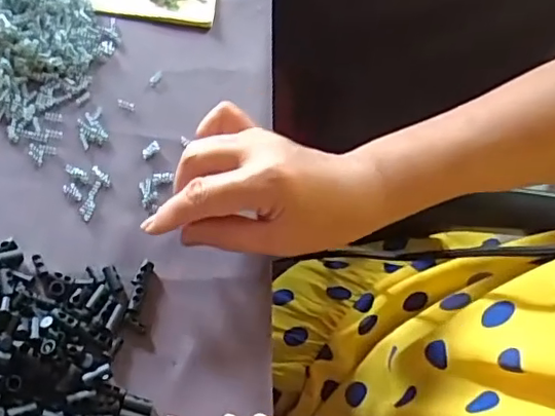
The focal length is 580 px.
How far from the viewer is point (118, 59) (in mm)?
458

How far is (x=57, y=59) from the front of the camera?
1.429 ft

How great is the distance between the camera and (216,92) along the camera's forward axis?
18.33 inches

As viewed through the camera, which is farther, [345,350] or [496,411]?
[345,350]

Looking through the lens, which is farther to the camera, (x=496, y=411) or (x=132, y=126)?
(x=132, y=126)

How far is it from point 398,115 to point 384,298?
0.479 meters

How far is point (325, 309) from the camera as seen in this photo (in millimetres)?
482

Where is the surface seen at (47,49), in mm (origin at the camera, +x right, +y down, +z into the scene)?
(-180, -124, 433)

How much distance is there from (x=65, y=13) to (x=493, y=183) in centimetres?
33.9

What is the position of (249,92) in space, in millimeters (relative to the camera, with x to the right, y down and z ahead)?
(-26, -90, 471)

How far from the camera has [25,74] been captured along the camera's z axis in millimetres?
426

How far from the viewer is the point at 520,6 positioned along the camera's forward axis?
28.18 inches

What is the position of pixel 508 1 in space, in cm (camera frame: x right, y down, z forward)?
(23.7, -22.1, 71.0)

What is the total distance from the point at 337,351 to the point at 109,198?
0.208 meters

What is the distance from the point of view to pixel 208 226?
14.03 inches

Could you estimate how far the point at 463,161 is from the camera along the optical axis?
40.6 cm

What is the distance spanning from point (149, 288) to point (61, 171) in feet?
0.362

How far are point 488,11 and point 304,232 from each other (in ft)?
1.582

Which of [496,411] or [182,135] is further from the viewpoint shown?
[182,135]

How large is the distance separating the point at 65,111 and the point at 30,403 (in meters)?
0.219

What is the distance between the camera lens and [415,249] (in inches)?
20.87
